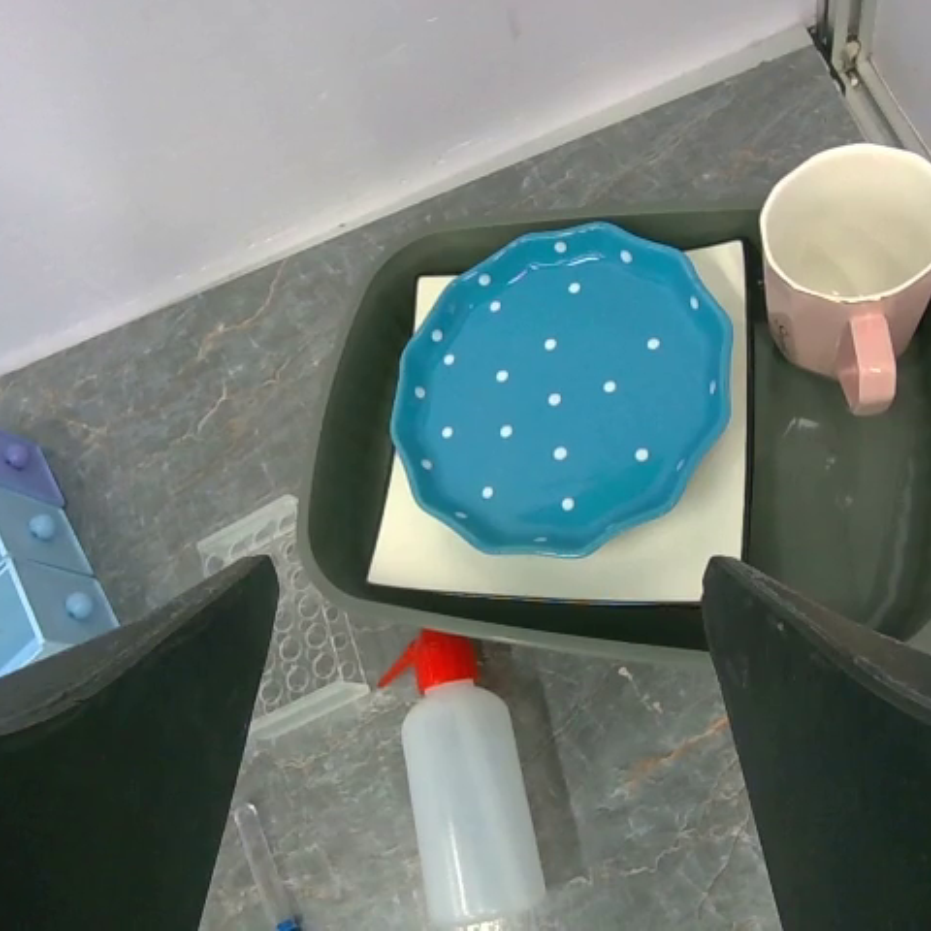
| the pink mug grip opening (mm) | 79 |
| dist the white squeeze bottle seen at [472, 796] to the blue white-dotted plate seen at [563, 388] (mm) | 220 |
| the white squeeze bottle vs the grey tray farther | grey tray |
| the pink mug size along longest axis (mm) | 110 |
| Euclidean distance the pink mug seen at [856, 253] to the grey tray seen at [336, 524] (mm) | 322 |
